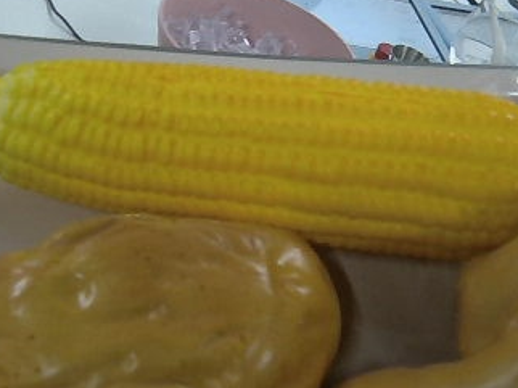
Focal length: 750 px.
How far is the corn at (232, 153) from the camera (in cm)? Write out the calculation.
True size ≈ 3.8 cm
Edges: (226, 218), (242, 69)
Size in pixels = √((242 − 226)² + (218 − 69)²) = 150 px
Depth = focal length × true size / size in pixels = 750 × 3.8 / 150 = 19.0 cm
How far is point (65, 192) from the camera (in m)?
0.18
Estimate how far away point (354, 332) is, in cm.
19.3
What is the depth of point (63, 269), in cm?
15.8
